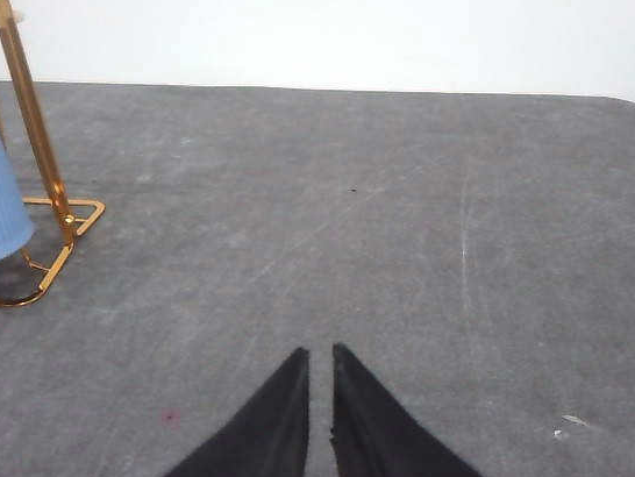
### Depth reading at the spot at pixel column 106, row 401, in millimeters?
260

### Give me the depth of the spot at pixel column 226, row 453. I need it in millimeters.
79

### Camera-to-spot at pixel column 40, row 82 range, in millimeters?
702

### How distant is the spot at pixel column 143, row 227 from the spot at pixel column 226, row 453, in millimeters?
341

